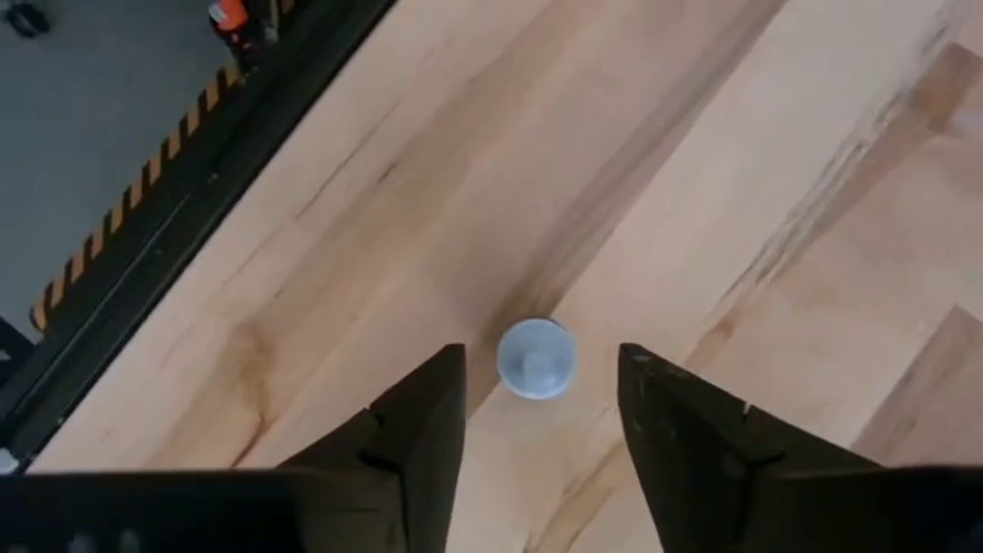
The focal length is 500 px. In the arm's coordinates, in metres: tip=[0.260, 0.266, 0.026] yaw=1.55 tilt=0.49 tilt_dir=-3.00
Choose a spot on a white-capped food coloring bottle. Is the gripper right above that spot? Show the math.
White-capped food coloring bottle: pixel (535, 358)
Where the gripper would land: (546, 363)
Offset right in the image ≈ -0.002 m
Offset up in the image ≈ 0.001 m
Image right, in the arm's axes = (cos(yaw), sin(yaw)) = (cos(1.55), sin(1.55)) = (0.021, 1.000)
Image up, in the arm's axes = (-sin(yaw), cos(yaw)) = (-1.000, 0.021)
Move = offset right * image right + offset up * image up = -0.002 * (0.021, 1.000) + 0.001 * (-1.000, 0.021) = (-0.001, -0.002) m
Target = tip + move = (0.260, 0.266) + (-0.001, -0.002) = (0.259, 0.264) m
Length of the move = sqrt((-0.001)^2 + (-0.002)^2) = 0.002 m
Lined up (within 0.02 m)? 0.002 < 0.02, so yes
